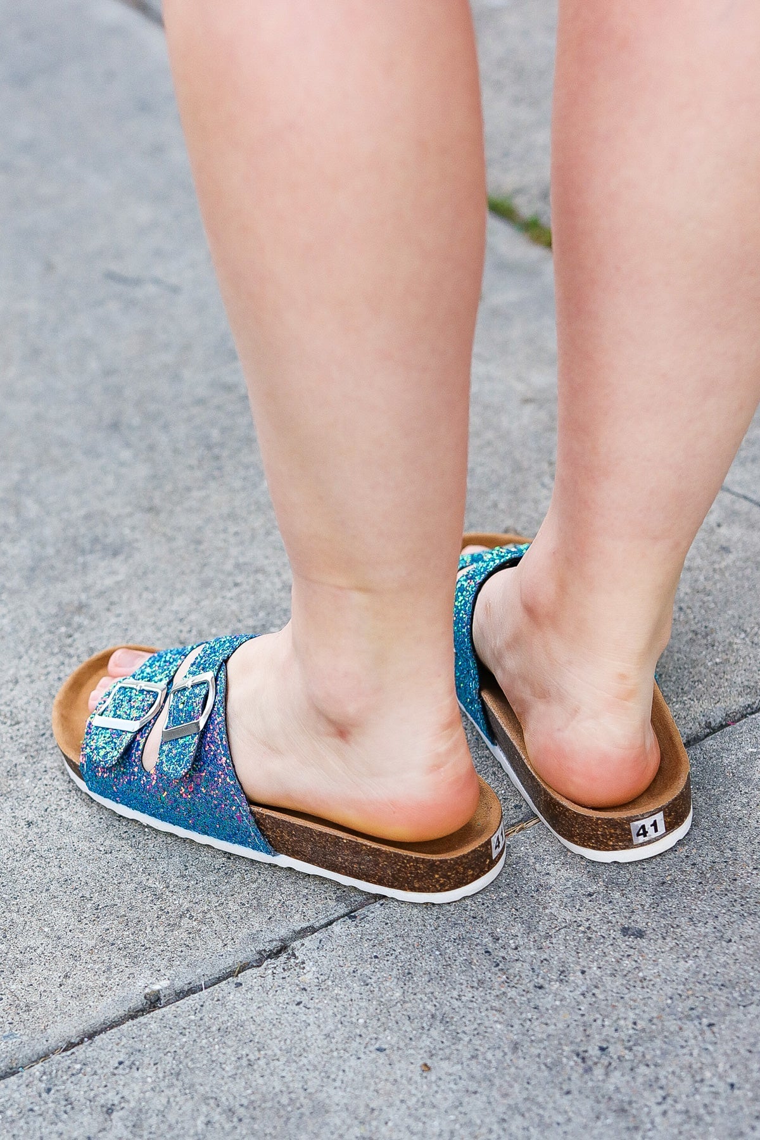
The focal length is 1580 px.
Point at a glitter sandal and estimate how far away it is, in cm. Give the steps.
Position in the image: (216, 786)
Edge pixels: (56, 698), (480, 889)
Size in the image = √((480 − 56)² + (889 − 698)²) = 465 px
Real size ≈ 23.7 cm
Distance = focal length × real size ÷ size in the image = 1580 × 23.7 ÷ 465 = 80.5 cm
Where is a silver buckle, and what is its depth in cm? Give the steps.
Position in the image: (130, 724)
Edge pixels: (97, 728), (164, 685)
Size in the image = √((164 − 97)² + (728 − 685)²) = 80 px
Real size ≈ 4.2 cm
Distance = focal length × real size ÷ size in the image = 1580 × 4.2 ÷ 80 = 83.0 cm
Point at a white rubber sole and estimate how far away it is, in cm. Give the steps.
Position in the image: (294, 863)
Edge pixels: (68, 774), (475, 894)
Size in the image = √((475 − 68)² + (894 − 774)²) = 424 px
Real size ≈ 21.1 cm
Distance = focal length × real size ÷ size in the image = 1580 × 21.1 ÷ 424 = 78.6 cm
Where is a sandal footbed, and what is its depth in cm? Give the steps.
Position in the image: (312, 830)
Edge pixels: (52, 707), (476, 878)
Size in the image = √((476 − 52)² + (878 − 707)²) = 457 px
Real size ≈ 22.5 cm
Distance = focal length × real size ÷ size in the image = 1580 × 22.5 ÷ 457 = 77.8 cm
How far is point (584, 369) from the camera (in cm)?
73.0
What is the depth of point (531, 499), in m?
1.099
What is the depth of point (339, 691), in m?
0.725
